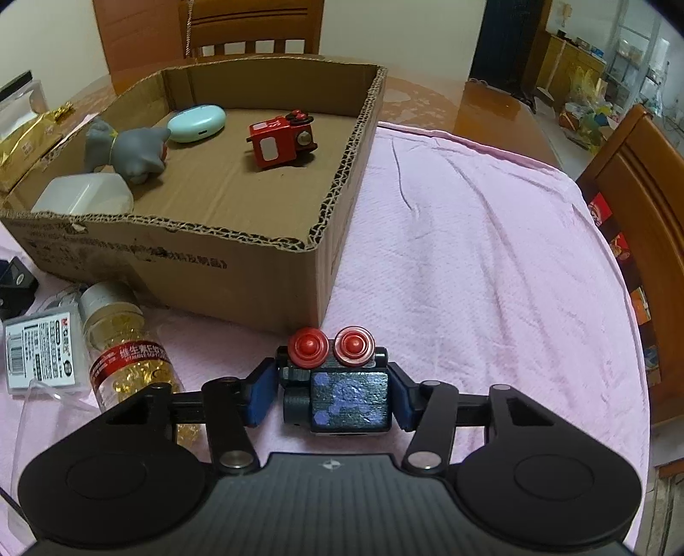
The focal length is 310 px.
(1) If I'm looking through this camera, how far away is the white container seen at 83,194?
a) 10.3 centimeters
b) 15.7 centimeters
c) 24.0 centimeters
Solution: b)
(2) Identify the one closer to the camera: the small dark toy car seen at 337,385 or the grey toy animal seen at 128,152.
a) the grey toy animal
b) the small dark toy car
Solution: b)
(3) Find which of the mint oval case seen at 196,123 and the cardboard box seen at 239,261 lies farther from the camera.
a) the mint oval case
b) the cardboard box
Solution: a)
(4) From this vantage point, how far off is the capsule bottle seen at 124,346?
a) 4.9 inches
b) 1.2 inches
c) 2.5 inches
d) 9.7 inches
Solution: a)
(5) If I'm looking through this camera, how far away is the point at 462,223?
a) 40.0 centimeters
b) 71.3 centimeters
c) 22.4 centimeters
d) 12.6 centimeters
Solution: c)
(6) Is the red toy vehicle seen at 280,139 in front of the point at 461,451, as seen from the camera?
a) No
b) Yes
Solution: a)
